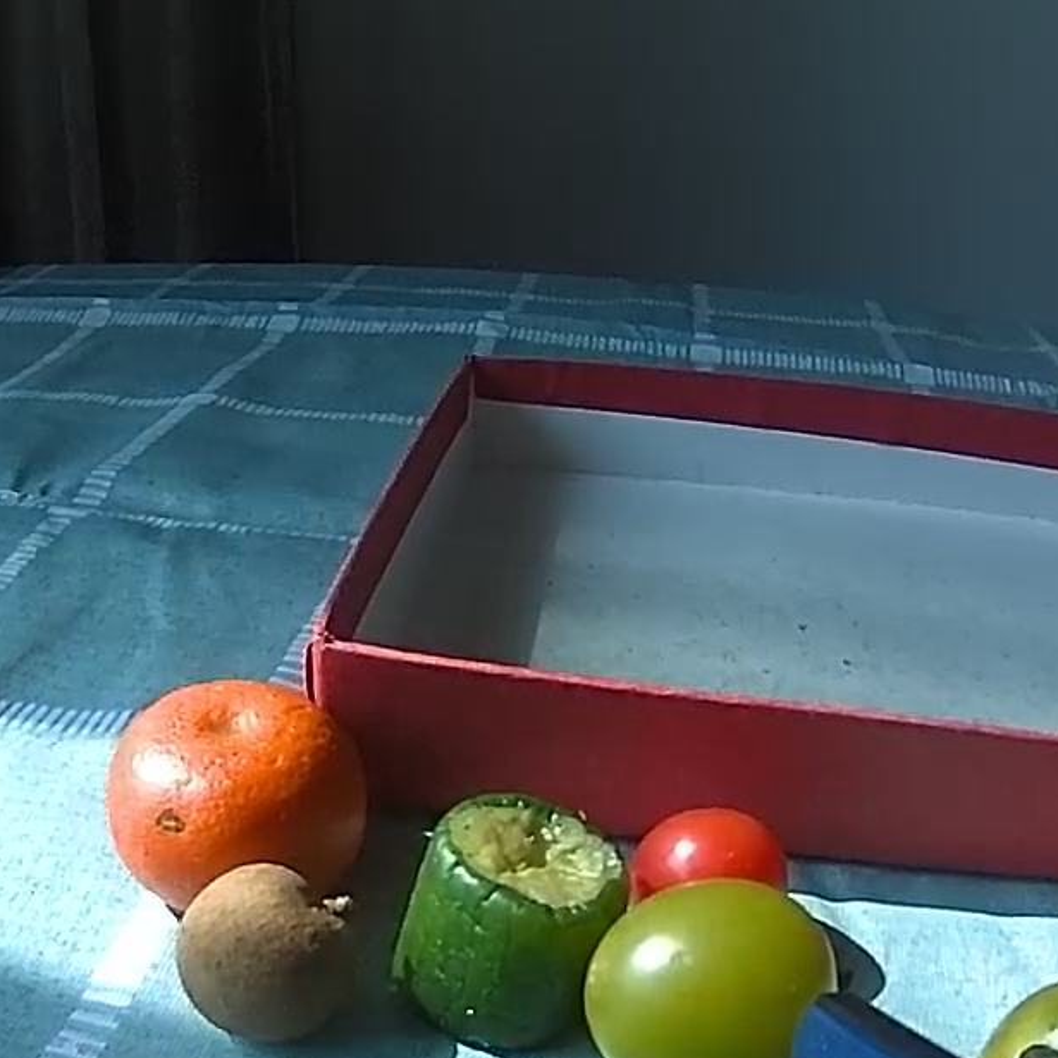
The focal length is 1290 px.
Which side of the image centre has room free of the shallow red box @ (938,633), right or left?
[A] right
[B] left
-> [B] left
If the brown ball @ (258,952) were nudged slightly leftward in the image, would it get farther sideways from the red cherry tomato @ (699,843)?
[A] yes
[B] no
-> [A] yes
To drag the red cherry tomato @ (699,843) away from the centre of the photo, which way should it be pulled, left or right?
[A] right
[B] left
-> [A] right
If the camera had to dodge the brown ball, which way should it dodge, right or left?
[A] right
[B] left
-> [A] right
